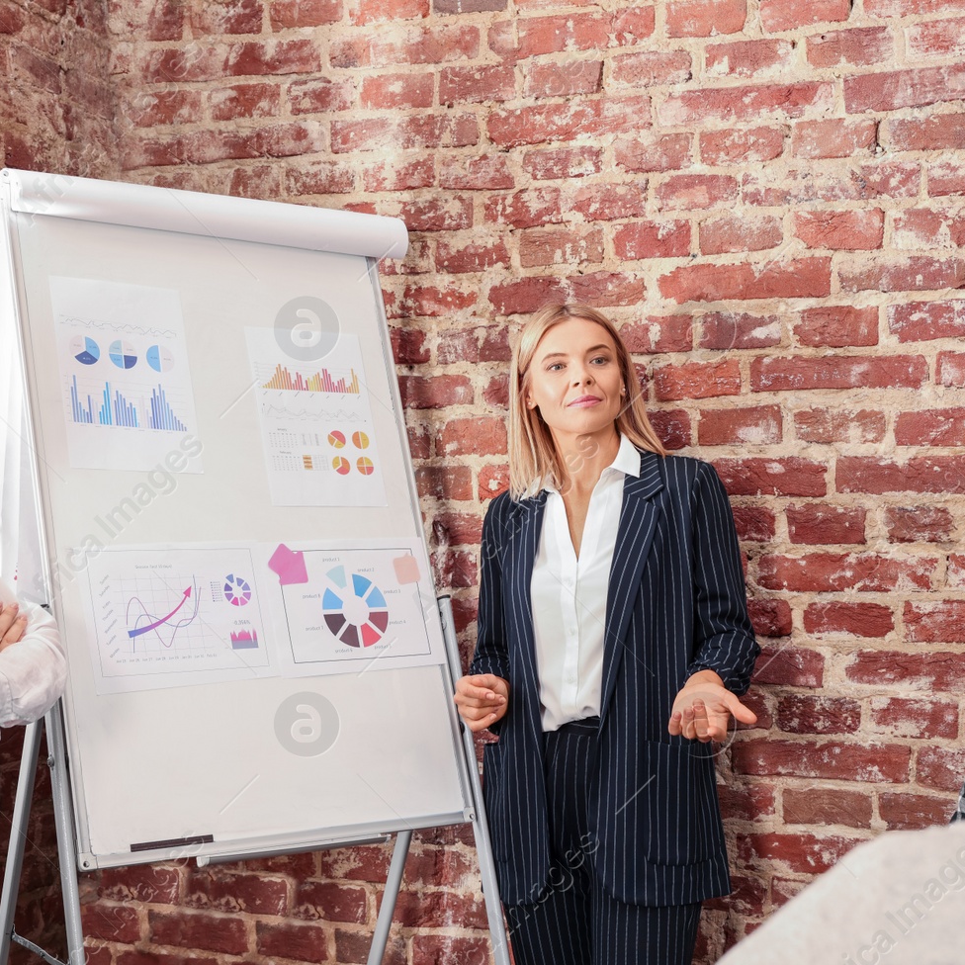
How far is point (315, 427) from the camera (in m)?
2.02
